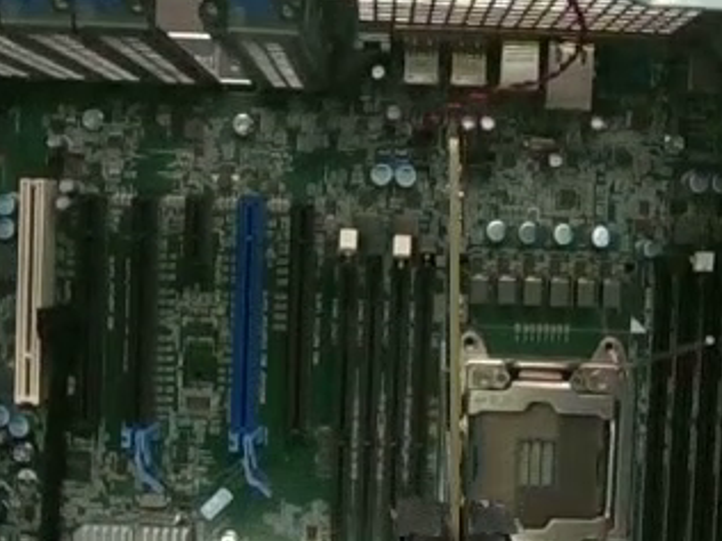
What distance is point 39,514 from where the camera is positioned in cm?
36.0

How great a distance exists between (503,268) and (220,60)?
0.446ft

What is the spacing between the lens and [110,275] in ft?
1.18

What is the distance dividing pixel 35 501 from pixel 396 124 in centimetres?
20.7

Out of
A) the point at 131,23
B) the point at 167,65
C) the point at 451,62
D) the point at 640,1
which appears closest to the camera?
the point at 640,1

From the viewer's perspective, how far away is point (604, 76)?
1.139 ft

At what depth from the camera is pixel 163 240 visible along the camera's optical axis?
1.174 ft

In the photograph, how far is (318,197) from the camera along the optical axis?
1.169 ft

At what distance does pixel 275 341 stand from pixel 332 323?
0.077 ft

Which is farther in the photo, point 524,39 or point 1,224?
point 1,224

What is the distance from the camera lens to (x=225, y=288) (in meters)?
0.36

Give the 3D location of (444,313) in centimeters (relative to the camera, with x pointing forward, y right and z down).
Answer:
(35.5, 3.3, 1.7)

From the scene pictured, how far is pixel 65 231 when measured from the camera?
1.175ft

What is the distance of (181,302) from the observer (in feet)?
1.18

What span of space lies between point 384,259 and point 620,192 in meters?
0.10

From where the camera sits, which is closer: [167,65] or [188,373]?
[167,65]

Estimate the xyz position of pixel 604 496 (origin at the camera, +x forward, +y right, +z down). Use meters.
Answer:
(0.355, 0.097, 0.090)

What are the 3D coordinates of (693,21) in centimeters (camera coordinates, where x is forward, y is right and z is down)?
(28.6, 10.9, -8.1)

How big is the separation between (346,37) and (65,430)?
0.617ft

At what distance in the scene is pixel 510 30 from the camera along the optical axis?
31.5cm

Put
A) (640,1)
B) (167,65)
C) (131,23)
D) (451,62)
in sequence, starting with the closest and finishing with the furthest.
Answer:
(640,1) → (131,23) → (167,65) → (451,62)

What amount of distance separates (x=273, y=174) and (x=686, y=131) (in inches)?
6.51

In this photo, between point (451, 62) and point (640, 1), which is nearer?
point (640, 1)
